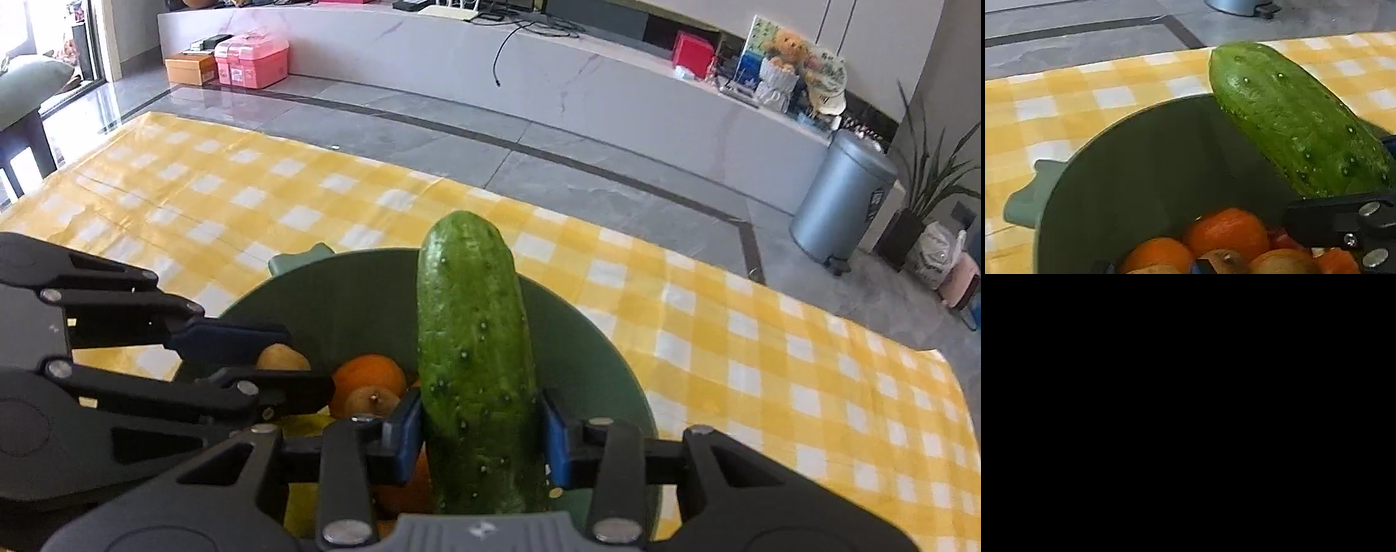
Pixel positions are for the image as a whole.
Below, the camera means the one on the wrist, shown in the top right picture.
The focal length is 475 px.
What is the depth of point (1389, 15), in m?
1.812
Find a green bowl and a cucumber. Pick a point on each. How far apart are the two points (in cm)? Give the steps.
Green bowl: pixel (1155, 167), depth ≈ 22.7 cm
Cucumber: pixel (1295, 116), depth ≈ 15.9 cm
Offset across the image ≈ 5.2 cm
Depth offset = 22.7 - 15.9 = 6.8 cm
Straight-line distance = sqrt(offset across the image^2 + depth offset^2) = sqrt(5.2^2 + 6.8^2) = 8.6 cm
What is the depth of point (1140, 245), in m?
0.221
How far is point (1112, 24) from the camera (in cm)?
142.3
